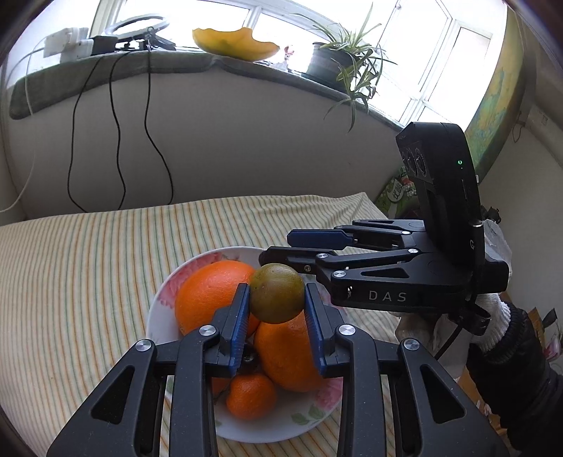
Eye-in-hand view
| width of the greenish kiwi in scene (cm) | 2.9 |
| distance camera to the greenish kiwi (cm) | 10.8 |
